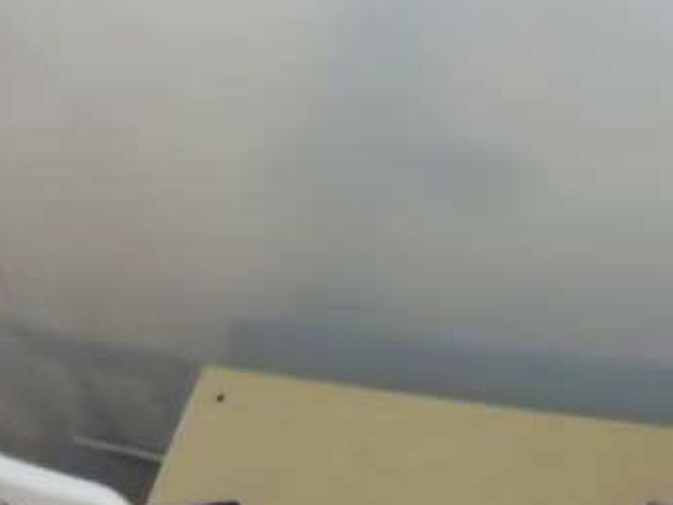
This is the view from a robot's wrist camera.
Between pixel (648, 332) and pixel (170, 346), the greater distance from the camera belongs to pixel (170, 346).
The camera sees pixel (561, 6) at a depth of thirty-nine centimetres.
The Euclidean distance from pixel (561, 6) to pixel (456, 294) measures twenty-six centimetres.
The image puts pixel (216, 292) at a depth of sixty-six centimetres.
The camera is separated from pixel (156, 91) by fifty-three centimetres.
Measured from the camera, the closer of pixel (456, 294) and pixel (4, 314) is pixel (456, 294).
